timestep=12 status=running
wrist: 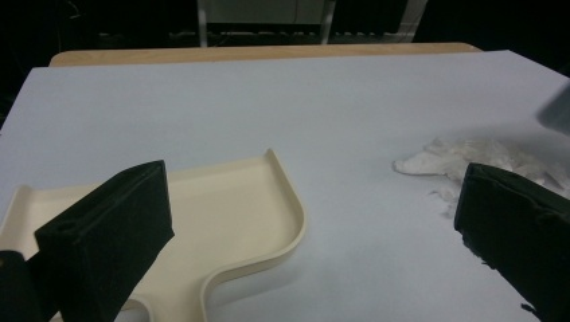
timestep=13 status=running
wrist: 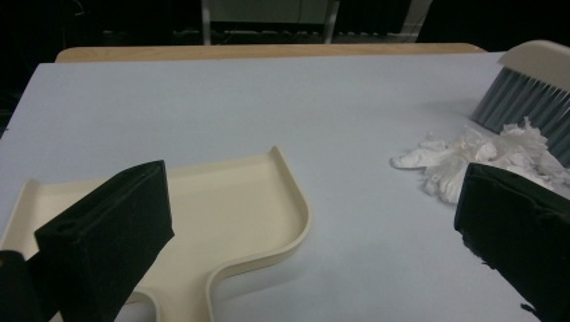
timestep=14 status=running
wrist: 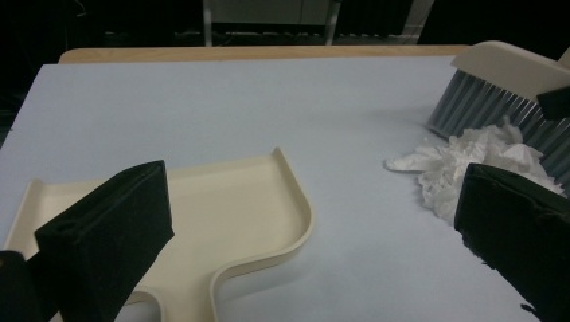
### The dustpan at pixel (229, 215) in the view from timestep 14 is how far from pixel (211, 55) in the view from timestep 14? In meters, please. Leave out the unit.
0.318

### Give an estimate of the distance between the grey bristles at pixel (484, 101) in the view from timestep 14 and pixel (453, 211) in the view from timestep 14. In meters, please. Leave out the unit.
0.117

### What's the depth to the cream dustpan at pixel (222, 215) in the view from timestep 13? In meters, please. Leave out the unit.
0.208

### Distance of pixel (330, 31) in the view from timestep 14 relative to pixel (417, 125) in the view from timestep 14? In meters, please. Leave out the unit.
1.699

